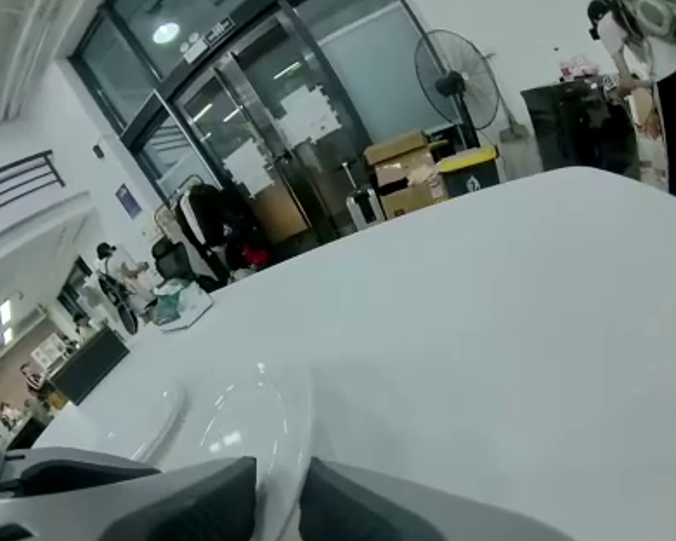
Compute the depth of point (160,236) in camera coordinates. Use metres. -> 3.044 m
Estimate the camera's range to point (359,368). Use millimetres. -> 176 mm
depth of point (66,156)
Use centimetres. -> 264.0 cm
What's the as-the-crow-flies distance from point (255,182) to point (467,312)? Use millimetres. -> 3143 mm
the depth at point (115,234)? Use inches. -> 124.3 in
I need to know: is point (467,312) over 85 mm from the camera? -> Yes
